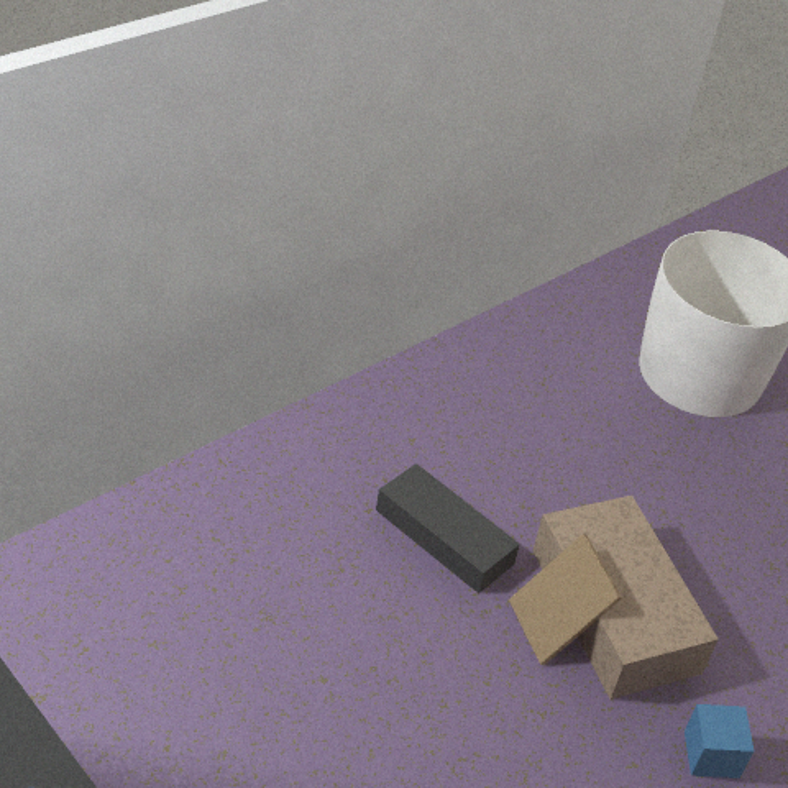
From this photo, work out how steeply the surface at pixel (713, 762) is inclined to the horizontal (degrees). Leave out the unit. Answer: 90
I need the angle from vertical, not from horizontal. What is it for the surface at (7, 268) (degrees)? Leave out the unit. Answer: 0
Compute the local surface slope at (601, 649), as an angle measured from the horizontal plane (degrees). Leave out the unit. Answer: 90
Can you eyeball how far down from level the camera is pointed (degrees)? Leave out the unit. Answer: 44
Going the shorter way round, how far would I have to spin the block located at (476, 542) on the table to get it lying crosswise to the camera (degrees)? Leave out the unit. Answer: 44
